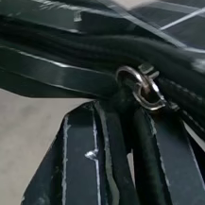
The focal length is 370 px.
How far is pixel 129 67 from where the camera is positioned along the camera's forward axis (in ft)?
0.276

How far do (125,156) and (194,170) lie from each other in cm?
1.3

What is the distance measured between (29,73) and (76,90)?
1.6 centimetres

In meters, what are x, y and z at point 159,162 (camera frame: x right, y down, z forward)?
(0.010, 0.011, 0.069)

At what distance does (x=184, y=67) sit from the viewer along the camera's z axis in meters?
0.076

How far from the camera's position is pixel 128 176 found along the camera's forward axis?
0.225ft

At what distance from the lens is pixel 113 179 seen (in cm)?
6.7

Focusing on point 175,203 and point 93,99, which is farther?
point 93,99

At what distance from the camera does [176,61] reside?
78mm

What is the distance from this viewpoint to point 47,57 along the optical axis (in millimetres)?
98

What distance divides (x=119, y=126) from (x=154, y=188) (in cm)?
1.8

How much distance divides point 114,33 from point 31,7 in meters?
0.025

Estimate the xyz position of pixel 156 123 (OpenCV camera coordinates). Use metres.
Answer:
(0.011, 0.004, 0.077)

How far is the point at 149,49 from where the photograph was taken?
8.2cm

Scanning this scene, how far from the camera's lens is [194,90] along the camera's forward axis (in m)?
0.074

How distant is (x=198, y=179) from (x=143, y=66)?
2.7cm

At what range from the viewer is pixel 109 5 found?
0.093 m

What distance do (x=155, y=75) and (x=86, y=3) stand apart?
0.027 m

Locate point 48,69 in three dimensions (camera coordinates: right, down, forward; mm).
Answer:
(-14, -9, 95)
